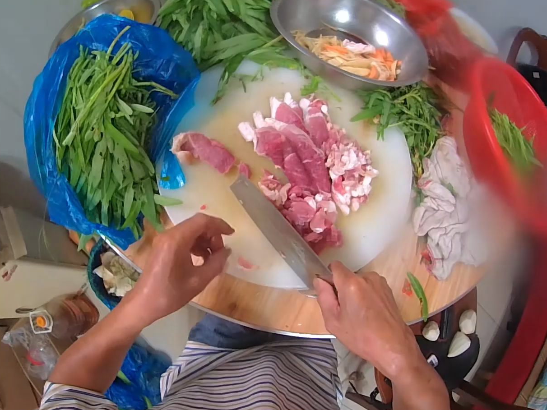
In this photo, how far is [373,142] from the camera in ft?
1.453

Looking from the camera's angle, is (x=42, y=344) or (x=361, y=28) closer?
(x=361, y=28)

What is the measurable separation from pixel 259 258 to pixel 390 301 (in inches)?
7.45

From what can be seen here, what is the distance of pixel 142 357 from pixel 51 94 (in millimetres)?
982

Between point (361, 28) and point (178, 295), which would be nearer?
point (178, 295)

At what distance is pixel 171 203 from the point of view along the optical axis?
389 millimetres

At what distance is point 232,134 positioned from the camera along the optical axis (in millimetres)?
434

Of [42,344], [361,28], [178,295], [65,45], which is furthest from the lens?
[42,344]

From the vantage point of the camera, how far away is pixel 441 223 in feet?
1.324

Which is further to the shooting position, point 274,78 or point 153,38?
point 274,78

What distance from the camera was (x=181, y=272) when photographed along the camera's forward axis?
27.5 centimetres

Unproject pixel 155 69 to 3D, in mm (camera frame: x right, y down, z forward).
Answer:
(-187, -226, 389)

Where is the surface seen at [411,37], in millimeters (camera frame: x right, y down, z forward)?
(302, -329, 443)

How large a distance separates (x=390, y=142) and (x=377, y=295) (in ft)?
0.922

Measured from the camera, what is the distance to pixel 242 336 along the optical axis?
1.572 ft

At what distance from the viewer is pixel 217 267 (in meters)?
0.312

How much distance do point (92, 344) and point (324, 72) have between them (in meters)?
0.531

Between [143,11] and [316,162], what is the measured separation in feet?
1.826

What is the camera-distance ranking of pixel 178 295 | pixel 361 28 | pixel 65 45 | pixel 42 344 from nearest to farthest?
pixel 178 295, pixel 65 45, pixel 361 28, pixel 42 344

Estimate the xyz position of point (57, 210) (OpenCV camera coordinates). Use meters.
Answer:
(-0.315, 0.012, 0.318)

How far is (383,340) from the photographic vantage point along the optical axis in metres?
0.247

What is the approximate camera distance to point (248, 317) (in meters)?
0.392

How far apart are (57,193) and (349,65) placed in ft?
1.731
